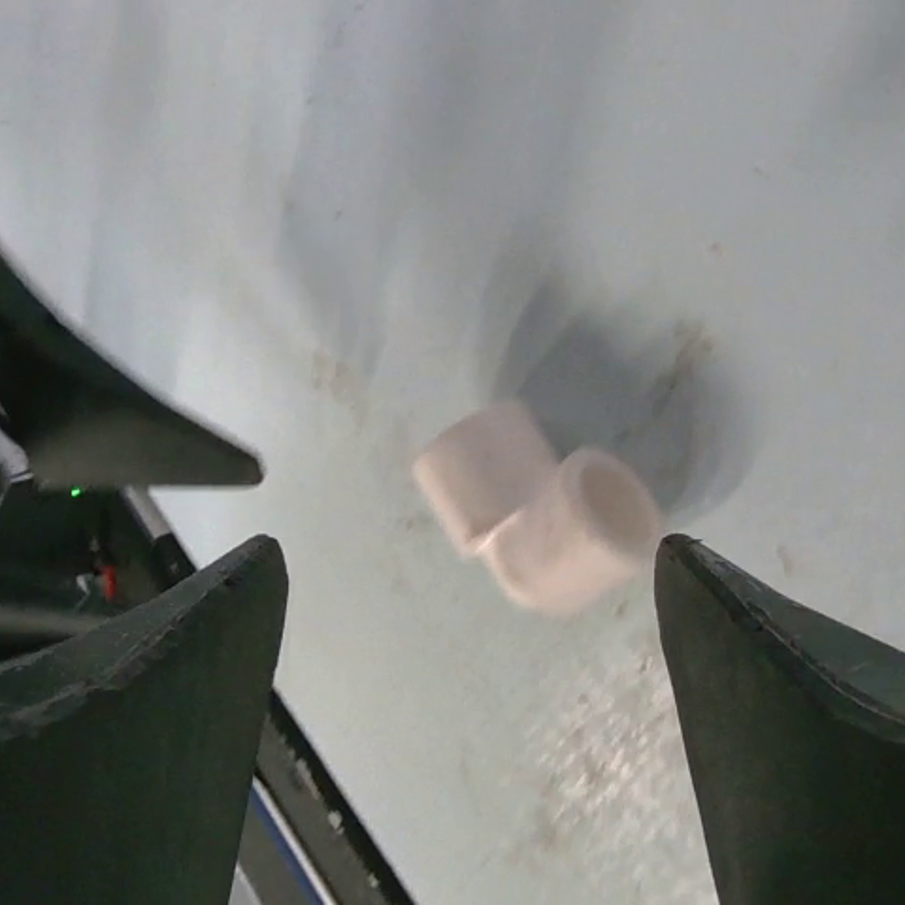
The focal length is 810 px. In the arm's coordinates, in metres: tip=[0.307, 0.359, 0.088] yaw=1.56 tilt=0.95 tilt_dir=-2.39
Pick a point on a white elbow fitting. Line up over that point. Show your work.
White elbow fitting: at (555, 519)
Going straight down, the gripper lands at: (691, 464)
Error right in the image ≈ -0.018 m
Error up in the image ≈ -0.010 m
Image right, in the arm's axes = (cos(yaw), sin(yaw)) = (cos(1.56), sin(1.56)) = (0.011, 1.000)
Image up, in the arm's axes = (-sin(yaw), cos(yaw)) = (-1.000, 0.011)
Move = error right × image right + error up × image up = -0.018 × (0.011, 1.000) + (-0.010) × (-1.000, 0.011) = (0.010, -0.018) m
Goal = tip + move = (0.307, 0.359) + (0.010, -0.018) = (0.317, 0.341) m
Distance to move = √(0.010² + (-0.018)²) = 0.021 m
Lined up to begin with (within 0.02 m)? 0.021 ≥ 0.02, so no
